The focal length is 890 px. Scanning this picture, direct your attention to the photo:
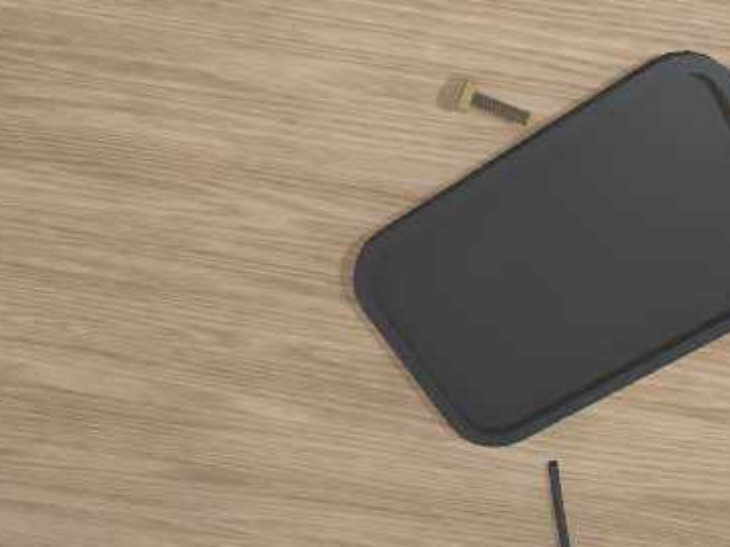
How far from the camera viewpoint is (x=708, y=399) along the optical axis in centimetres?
40.2

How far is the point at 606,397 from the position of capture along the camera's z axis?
40.6 cm

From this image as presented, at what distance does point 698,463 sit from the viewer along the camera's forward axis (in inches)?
16.35

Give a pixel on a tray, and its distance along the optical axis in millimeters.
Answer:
[590,252], 376 millimeters

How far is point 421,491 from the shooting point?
43.5 cm

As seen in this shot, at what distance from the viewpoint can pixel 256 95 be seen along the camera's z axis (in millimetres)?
367

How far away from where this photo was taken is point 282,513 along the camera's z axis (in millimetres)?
447

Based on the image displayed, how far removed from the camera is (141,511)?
1.490ft

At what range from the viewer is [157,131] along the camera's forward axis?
0.376 metres

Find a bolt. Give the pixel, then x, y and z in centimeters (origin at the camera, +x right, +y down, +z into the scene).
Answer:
(487, 103), at (4.8, -6.6, 35.0)
